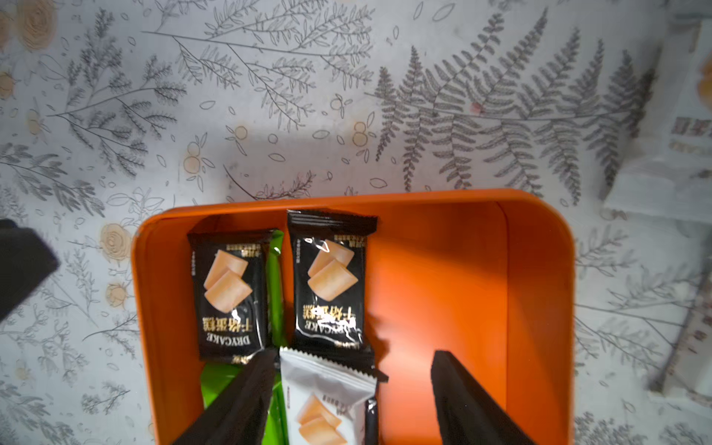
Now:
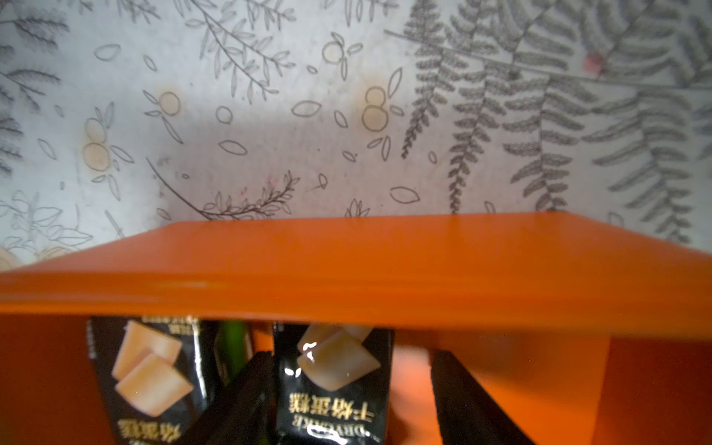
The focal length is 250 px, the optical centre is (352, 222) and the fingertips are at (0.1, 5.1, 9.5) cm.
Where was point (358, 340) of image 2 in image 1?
[344, 265]
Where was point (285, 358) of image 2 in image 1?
[300, 282]
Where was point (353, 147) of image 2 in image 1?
[347, 155]
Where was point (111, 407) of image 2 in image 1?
[200, 309]
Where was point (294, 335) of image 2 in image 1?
[306, 265]
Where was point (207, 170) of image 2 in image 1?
[260, 171]
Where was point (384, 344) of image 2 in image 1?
[360, 265]
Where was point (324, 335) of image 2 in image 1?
[324, 263]
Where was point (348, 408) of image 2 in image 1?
[339, 312]
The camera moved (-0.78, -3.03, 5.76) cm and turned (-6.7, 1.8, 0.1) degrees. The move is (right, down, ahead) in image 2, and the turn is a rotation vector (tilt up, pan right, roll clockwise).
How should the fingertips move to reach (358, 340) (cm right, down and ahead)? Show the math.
Match in image 1: (344, 265)
Lens distortion: small
With the camera's turn undone = (344, 265) rotated by (6.7, -1.8, -0.1) degrees = (336, 235)
Disparity in y = 235 - 340 = -105 px
Pixels from centre = 235 - 222 = 13 px
Depth = (focal length * move down - pixels from centre * move ahead) / disparity = (250 * (-3.03) - 13 * 5.76) / (-105) = (-757.5 - 74.88) / (-105) = -832.38 / (-105) = 7.9 cm
Right of the camera: about 0.2 cm
Down from the camera: about 3.5 cm
From the fingertips = (right, down, depth) - fingertips = (0.2, 3.5, 7.9) - (0.1, 5.1, 9.5) = (0.1, -1.6, -1.6) cm
Would the fingertips close on that exact spot? no
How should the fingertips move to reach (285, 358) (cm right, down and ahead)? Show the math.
Match in image 1: (300, 282)
Lens distortion: small
With the camera's turn undone = (300, 282) rotated by (6.7, -1.8, -0.1) degrees = (293, 252)
Disparity in y = 252 - 358 = -106 px
Pixels from centre = 252 - 222 = 30 px
Depth = (focal length * move down - pixels from centre * move ahead) / disparity = (250 * (-3.03) - 30 * 5.76) / (-106) = (-757.5 - 172.8) / (-106) = -930.3 / (-106) = 8.8 cm
Right of the camera: about -2.3 cm
Down from the camera: about 4.5 cm
From the fingertips = (right, down, depth) - fingertips = (-2.3, 4.5, 8.8) - (0.1, 5.1, 9.5) = (-2.4, -0.6, -0.7) cm
Would the fingertips close on that exact spot? maybe
